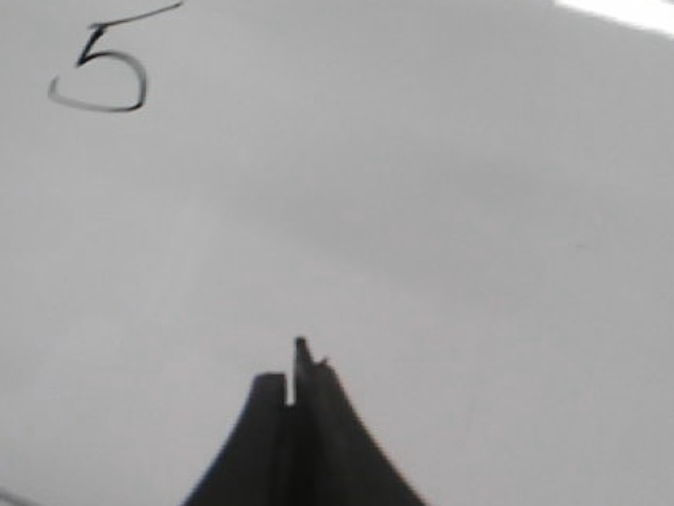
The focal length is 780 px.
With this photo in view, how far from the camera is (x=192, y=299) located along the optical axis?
1.330 feet

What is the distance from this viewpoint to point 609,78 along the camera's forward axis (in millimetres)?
335

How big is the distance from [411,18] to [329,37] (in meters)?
0.038

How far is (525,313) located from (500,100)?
10.0cm

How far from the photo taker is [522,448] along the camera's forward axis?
39.4cm

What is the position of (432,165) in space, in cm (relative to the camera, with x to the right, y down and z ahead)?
(4.3, -4.0, 36.0)

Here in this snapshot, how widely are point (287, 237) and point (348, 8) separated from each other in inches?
4.42

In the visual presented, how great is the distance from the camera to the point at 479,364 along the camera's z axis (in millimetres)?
385

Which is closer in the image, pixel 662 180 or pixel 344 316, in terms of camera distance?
pixel 662 180

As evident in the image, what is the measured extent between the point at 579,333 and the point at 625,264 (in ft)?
0.126

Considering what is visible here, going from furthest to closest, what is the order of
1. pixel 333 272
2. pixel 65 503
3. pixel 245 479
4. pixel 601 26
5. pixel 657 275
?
pixel 65 503 > pixel 333 272 > pixel 657 275 > pixel 601 26 > pixel 245 479

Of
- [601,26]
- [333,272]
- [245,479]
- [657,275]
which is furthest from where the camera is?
[333,272]

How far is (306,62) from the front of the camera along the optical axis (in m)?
0.357

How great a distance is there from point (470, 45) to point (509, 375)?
0.513 feet

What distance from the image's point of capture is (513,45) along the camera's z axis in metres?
0.338

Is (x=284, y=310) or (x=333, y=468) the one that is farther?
(x=284, y=310)

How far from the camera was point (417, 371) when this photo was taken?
1.289ft

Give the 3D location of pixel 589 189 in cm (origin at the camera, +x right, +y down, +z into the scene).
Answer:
(11.0, -2.8, 35.0)

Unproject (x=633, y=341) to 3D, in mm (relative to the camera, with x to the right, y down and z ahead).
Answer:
(133, 40, 366)

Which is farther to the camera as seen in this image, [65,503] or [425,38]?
[65,503]

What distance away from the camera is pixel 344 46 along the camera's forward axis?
0.352 meters

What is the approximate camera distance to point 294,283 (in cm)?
39.1

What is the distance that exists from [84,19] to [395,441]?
262 mm
